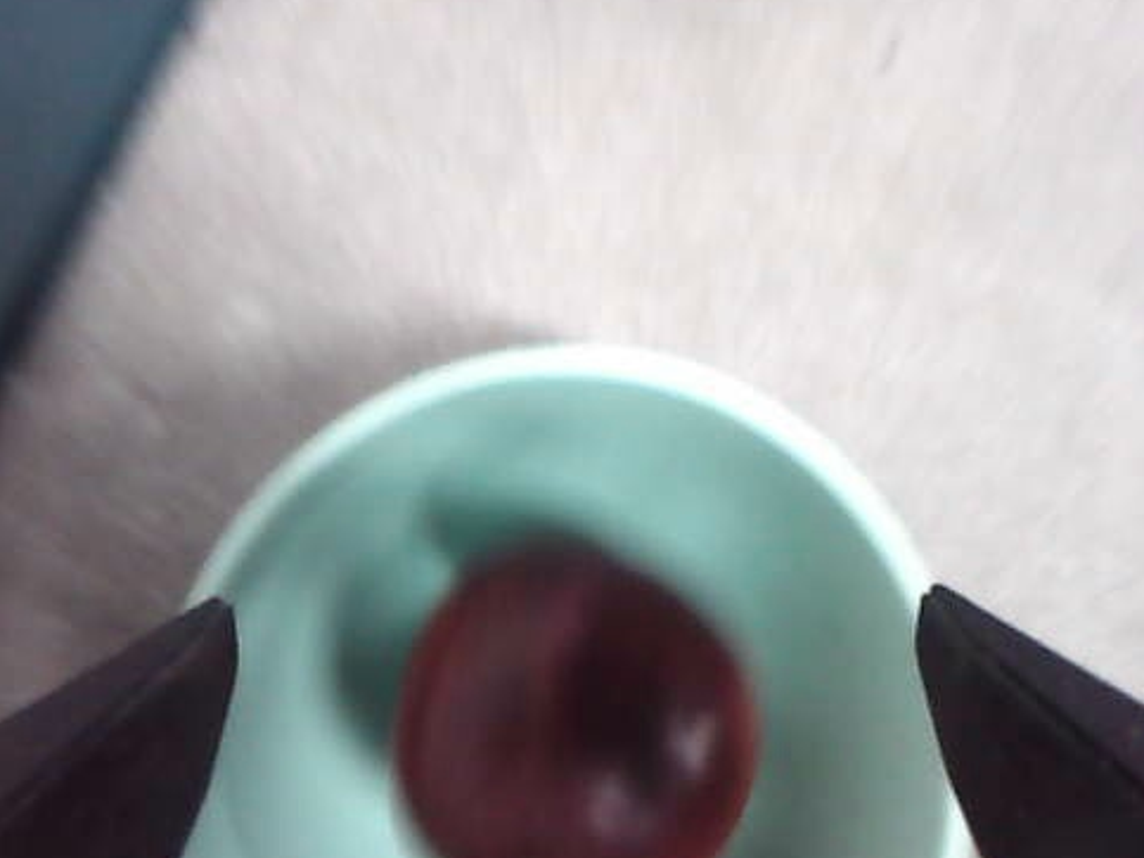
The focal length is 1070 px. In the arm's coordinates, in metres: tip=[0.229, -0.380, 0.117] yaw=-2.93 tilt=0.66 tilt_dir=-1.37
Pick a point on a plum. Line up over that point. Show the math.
Plum: at (579, 731)
Going straight down, the gripper lands at: (587, 641)
Error right in the picture ≈ -0.001 m
Error up in the picture ≈ -0.012 m
Picture right, in the arm's axes = (cos(yaw), sin(yaw)) = (cos(-2.93), sin(-2.93)) = (-0.978, -0.210)
Picture up, in the arm's axes = (-sin(yaw), cos(yaw)) = (0.210, -0.978)
Move = error right × picture right + error up × picture up = -0.001 × (-0.978, -0.210) + (-0.012) × (0.210, -0.978) = (-0.002, 0.012) m
Goal = tip + move = (0.229, -0.380) + (-0.002, 0.012) = (0.227, -0.368) m
Length of the move = √((-0.002)² + 0.012²) = 0.012 m
Lined up to begin with (within 0.02 m)? 0.012 < 0.02, so yes
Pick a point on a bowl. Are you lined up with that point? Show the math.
Bowl: at (837, 529)
Going straight down, the gripper lands at: (587, 641)
Error right in the picture ≈ 0.041 m
Error up in the picture ≈ 0.018 m
Picture right, in the arm's axes = (cos(yaw), sin(yaw)) = (cos(-2.93), sin(-2.93)) = (-0.978, -0.210)
Picture up, in the arm's axes = (-sin(yaw), cos(yaw)) = (0.210, -0.978)
Move = error right × picture right + error up × picture up = 0.041 × (-0.978, -0.210) + 0.018 × (0.210, -0.978) = (-0.036, -0.026) m
Goal = tip + move = (0.229, -0.380) + (-0.036, -0.026) = (0.193, -0.406) m
Length of the move = √((-0.036)² + (-0.026)²) = 0.044 m
Lined up (within 0.02 m)? 0.044 ≥ 0.02, so no
